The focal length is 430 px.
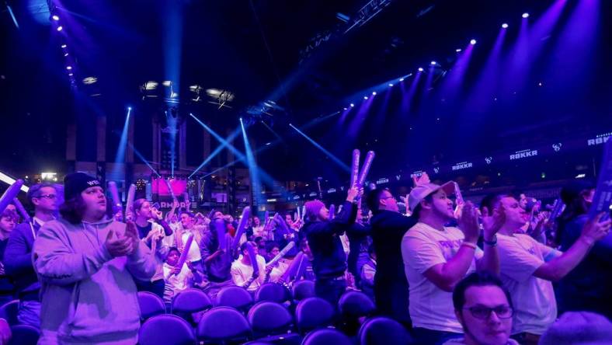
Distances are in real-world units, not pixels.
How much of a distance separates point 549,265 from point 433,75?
48.1 ft

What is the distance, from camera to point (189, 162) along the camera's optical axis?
26047mm

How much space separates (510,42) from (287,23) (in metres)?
7.06

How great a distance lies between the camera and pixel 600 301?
9.35ft

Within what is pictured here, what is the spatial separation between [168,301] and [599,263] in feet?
16.7

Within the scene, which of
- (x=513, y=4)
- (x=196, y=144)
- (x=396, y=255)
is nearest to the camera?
(x=396, y=255)

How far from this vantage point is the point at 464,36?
40.5ft

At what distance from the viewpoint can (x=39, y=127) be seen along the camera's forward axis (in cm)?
1927

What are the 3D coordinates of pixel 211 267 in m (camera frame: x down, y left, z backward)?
(1.39, 1.38, -6.31)

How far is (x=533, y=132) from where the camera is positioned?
1505 centimetres

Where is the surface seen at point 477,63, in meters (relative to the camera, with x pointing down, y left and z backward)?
(-3.74, -5.87, -14.80)

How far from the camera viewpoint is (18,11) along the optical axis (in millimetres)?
11914

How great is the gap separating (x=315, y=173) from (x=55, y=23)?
1588 cm

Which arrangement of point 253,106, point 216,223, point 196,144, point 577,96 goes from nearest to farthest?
1. point 216,223
2. point 577,96
3. point 253,106
4. point 196,144

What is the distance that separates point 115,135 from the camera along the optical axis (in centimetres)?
2467

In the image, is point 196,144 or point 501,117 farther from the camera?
point 196,144

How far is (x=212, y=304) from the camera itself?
17.8 feet

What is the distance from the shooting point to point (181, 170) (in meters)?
25.0

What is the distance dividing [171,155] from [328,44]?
44.7 ft

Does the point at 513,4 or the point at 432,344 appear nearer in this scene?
the point at 432,344

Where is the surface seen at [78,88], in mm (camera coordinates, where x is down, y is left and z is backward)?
(-3893, 10495, -19938)

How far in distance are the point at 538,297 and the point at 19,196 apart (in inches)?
736

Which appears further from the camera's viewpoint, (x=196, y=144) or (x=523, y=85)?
(x=196, y=144)
